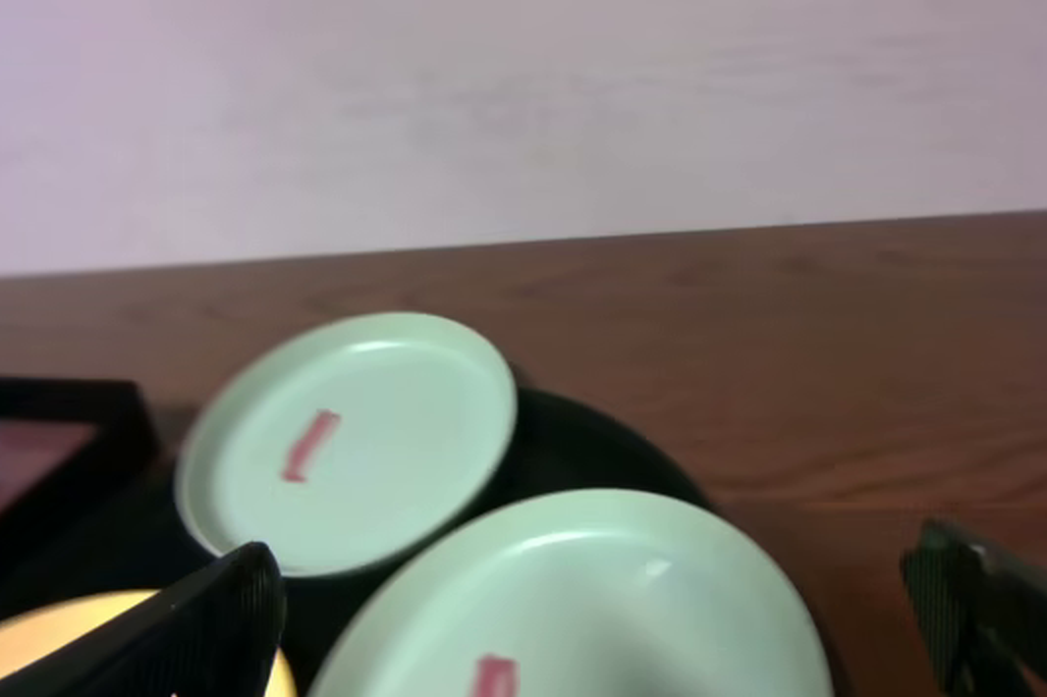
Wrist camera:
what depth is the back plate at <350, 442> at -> 36.7 centimeters
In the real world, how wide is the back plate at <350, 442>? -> 18.2 centimeters
